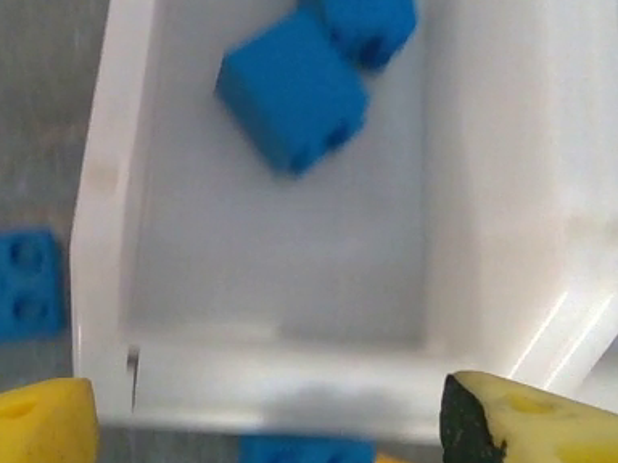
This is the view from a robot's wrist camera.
To carry something from the blue brick seen at (0, 277) over to the blue lego seen at (290, 92), which direction in the camera image does the arm travel, left or right?
A) right B) left
A) right
Which way should a virtual pan shift the view, right or left, so that the blue brick seen at (0, 277) drifts toward the centre?
A) right B) left
B) left
